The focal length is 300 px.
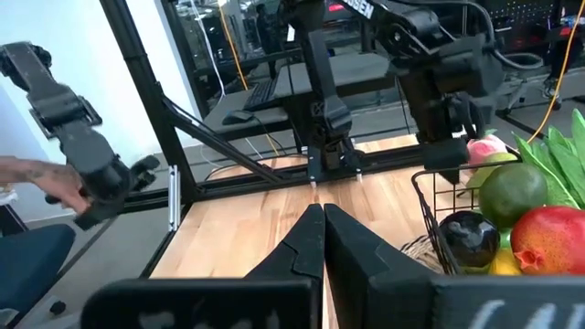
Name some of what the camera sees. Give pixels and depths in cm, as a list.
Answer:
- dark plum (468,232): 31.3 cm

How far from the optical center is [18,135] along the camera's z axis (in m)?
2.293

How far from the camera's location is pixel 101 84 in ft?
9.415

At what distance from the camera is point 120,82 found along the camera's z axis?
3038mm

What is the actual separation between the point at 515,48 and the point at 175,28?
329.1 centimetres

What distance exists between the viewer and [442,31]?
0.414 meters

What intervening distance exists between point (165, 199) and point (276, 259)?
0.762 metres

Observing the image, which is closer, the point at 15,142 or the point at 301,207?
the point at 301,207

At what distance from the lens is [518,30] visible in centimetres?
199.3

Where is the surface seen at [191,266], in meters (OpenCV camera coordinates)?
(-0.191, 0.182, 0.526)

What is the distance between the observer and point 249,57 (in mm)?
3518

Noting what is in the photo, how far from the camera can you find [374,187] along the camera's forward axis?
0.639 meters

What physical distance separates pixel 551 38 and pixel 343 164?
2.256 metres

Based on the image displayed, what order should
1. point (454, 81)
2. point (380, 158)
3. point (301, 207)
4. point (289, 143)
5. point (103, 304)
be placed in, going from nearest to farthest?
point (103, 304)
point (454, 81)
point (301, 207)
point (380, 158)
point (289, 143)

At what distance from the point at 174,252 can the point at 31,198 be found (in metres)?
2.782

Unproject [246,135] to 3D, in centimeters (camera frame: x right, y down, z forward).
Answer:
(-18.4, -10.2, 104.2)

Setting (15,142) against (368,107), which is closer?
(15,142)

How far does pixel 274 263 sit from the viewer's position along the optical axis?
2.47 inches
